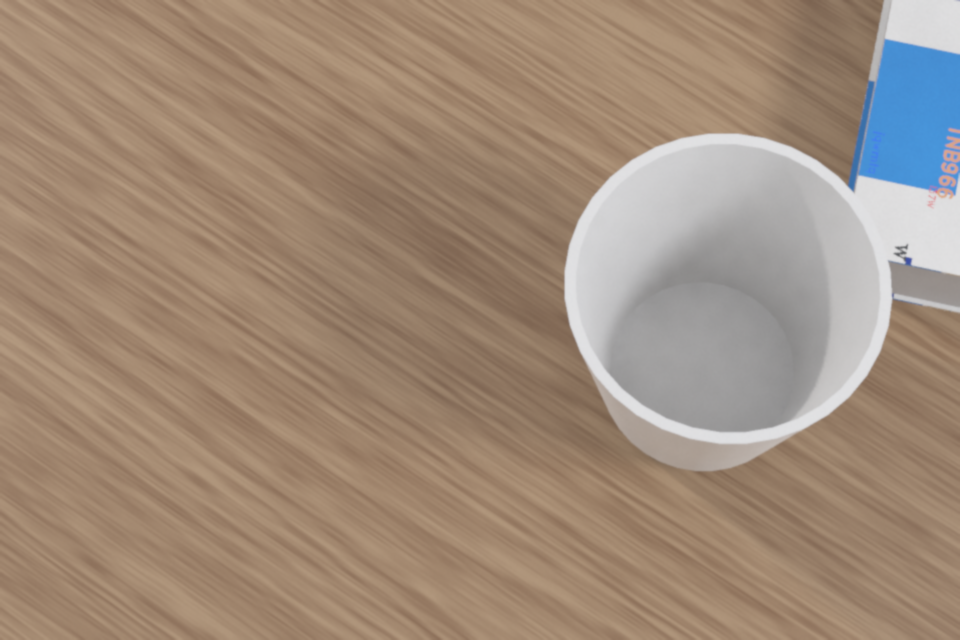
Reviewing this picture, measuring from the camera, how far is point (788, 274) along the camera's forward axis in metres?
0.664

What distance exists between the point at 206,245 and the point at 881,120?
0.210 m

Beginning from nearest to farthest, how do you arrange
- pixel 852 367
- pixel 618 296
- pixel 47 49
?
1. pixel 852 367
2. pixel 618 296
3. pixel 47 49

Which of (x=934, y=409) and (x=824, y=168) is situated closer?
(x=824, y=168)

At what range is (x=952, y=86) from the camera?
2.227 feet

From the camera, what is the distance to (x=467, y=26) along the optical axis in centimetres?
72.2

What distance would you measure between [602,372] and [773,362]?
0.332 ft

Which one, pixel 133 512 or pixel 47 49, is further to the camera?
pixel 47 49

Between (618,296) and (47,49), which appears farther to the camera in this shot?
(47,49)

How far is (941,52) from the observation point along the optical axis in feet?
2.238

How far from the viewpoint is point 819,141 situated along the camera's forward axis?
0.709 m

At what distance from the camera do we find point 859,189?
0.669 m

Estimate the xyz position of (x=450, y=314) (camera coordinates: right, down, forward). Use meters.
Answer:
(-0.009, -0.002, 0.693)

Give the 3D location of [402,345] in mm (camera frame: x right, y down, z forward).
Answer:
(-24, 8, 690)

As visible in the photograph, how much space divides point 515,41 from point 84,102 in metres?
0.138

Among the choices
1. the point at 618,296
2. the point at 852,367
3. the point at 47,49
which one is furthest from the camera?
the point at 47,49

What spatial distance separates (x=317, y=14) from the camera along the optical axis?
0.723 metres

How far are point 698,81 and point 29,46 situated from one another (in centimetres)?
21.4

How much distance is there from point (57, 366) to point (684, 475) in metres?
0.193

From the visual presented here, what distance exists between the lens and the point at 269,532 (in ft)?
2.207

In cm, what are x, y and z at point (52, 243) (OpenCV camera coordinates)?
(-13.3, -2.4, 70.1)

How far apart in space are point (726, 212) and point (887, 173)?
5.5 cm

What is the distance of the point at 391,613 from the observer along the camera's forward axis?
26.18 inches
